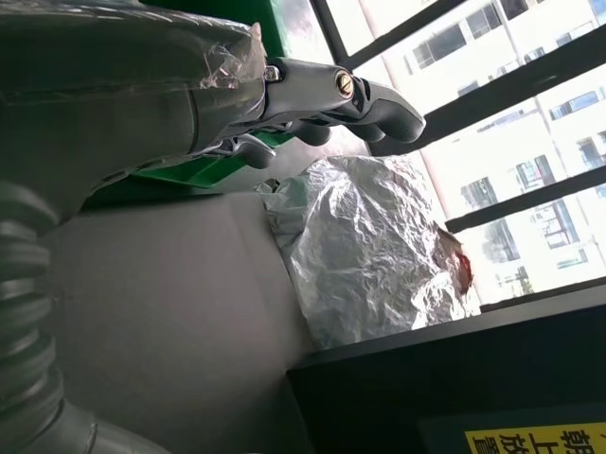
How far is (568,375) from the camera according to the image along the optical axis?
221 millimetres

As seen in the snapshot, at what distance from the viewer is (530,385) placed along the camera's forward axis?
0.232 meters

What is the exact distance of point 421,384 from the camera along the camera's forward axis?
0.270 metres

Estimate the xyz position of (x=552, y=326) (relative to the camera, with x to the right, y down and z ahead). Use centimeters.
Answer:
(14.1, 5.6, 22.3)

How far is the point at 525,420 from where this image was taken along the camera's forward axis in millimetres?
236

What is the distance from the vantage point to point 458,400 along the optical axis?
0.843 feet

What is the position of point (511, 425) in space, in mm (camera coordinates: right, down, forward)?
(127, 121, 240)

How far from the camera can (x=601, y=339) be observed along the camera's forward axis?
210 millimetres

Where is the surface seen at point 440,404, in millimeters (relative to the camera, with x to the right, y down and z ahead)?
(91, 117, 264)

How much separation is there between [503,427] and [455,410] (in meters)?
0.029

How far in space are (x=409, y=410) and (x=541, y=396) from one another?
0.278 ft

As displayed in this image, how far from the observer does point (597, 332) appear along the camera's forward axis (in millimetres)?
211

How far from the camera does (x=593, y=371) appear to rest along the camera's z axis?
214 millimetres

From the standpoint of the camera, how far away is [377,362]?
0.286 m

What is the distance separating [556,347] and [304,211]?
23.9 centimetres
